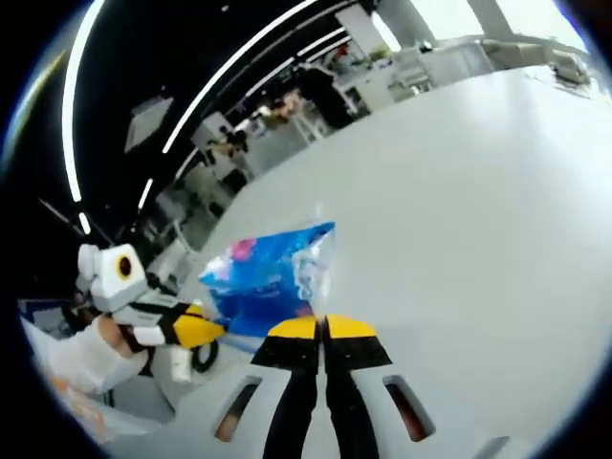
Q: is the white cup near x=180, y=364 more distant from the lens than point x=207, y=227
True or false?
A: False
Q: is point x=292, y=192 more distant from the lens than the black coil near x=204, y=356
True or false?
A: True
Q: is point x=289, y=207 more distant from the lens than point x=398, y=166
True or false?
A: True
